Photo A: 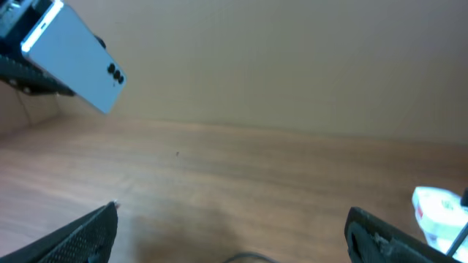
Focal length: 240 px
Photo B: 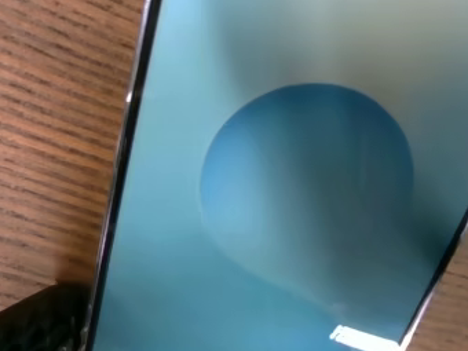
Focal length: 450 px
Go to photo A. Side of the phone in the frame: left.
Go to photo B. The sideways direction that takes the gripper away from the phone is left.
